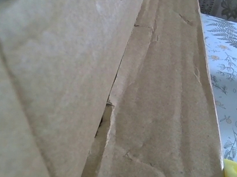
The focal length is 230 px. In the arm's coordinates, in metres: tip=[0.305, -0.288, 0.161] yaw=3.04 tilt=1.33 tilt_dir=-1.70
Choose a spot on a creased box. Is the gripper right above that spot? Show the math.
Creased box: at (155, 127)
Where the gripper would land: (149, 175)
Gap right in the picture ~ -0.001 m
Gap up in the picture ~ 0.006 m
Picture right, in the arm's axes = (cos(yaw), sin(yaw)) = (cos(3.04), sin(3.04)) = (-0.995, 0.101)
Picture up, in the arm's axes = (-sin(yaw), cos(yaw)) = (-0.101, -0.995)
Move = gap right * picture right + gap up * picture up = -0.001 * (-0.995, 0.101) + 0.006 * (-0.101, -0.995) = (0.000, -0.006) m
Target = tip + move = (0.305, -0.288) + (0.000, -0.006) = (0.305, -0.294) m
Length of the move = sqrt(0.000**2 + (-0.006)**2) = 0.006 m
Lined up (within 0.02 m)? 0.006 < 0.02, so yes
